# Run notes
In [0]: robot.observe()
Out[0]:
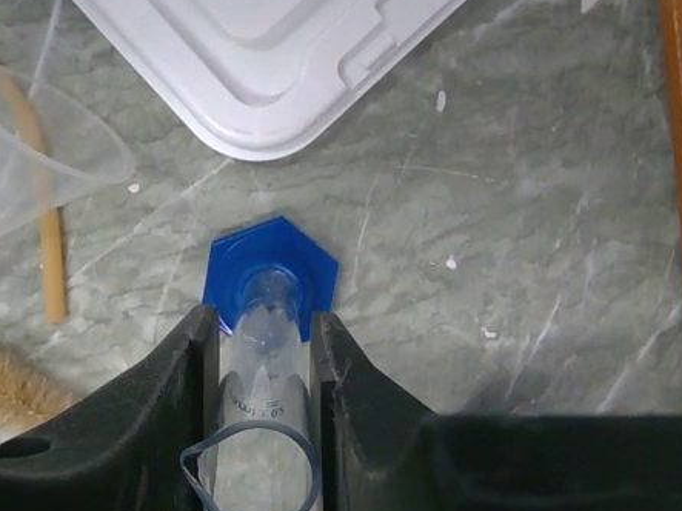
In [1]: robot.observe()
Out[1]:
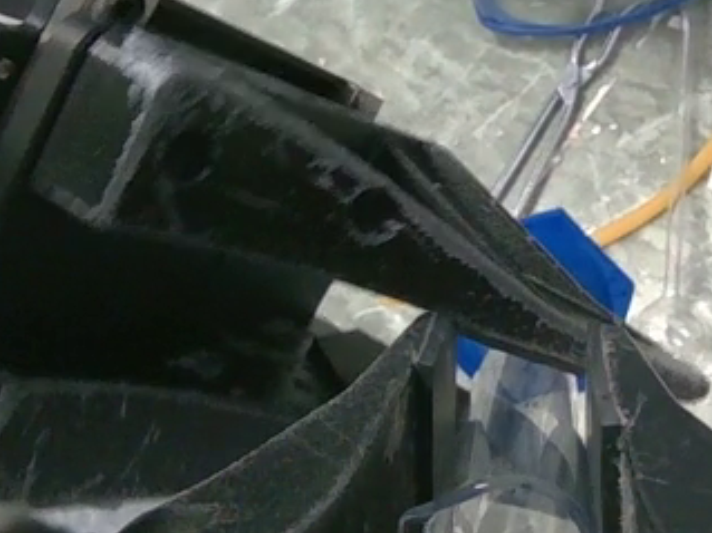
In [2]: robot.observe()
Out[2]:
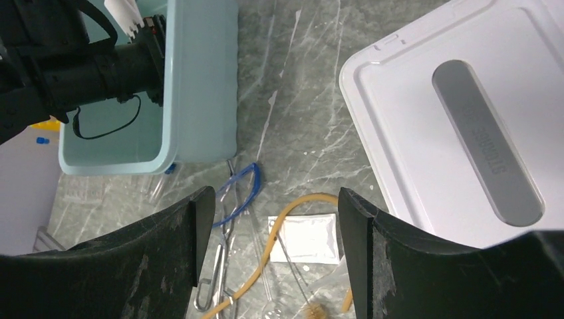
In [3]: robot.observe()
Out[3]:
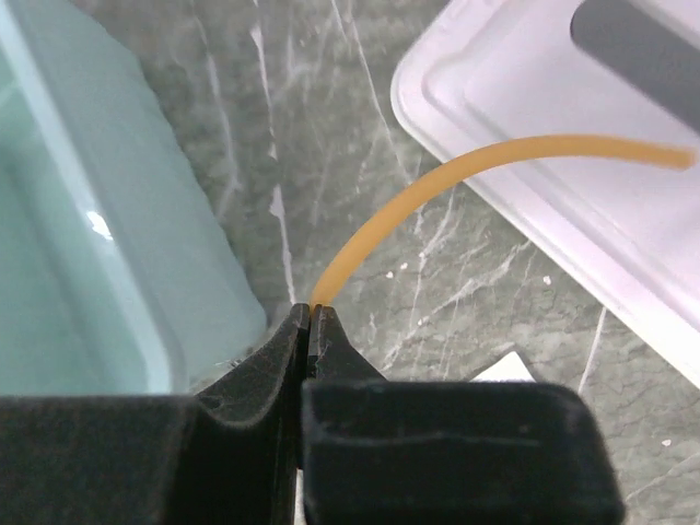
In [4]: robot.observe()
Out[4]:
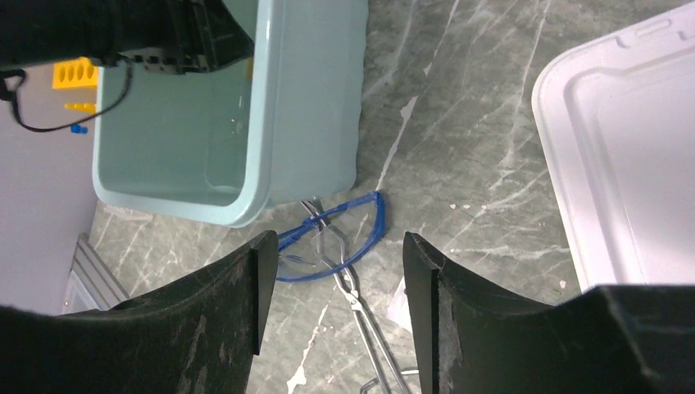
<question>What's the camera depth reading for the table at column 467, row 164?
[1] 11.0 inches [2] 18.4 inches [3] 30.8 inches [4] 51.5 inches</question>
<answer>1</answer>
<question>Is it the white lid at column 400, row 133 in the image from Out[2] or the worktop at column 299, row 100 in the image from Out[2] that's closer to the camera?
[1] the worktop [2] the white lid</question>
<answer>2</answer>
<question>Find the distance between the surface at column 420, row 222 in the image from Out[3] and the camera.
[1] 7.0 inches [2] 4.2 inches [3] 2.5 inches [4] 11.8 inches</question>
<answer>4</answer>
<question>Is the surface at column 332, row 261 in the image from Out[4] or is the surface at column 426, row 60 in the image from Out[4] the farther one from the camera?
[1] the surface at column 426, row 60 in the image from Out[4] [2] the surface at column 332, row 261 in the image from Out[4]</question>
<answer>2</answer>
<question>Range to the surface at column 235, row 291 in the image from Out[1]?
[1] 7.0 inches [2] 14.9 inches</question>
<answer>1</answer>
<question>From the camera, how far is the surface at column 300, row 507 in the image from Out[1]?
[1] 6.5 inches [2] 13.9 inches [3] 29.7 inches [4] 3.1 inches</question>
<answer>4</answer>
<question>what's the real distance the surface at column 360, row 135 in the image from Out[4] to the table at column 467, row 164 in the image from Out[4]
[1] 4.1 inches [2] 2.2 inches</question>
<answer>1</answer>
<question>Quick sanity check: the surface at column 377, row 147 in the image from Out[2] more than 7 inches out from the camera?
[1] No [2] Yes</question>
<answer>2</answer>
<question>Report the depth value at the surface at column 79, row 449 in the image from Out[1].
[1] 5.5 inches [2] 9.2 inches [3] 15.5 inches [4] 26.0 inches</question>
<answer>1</answer>
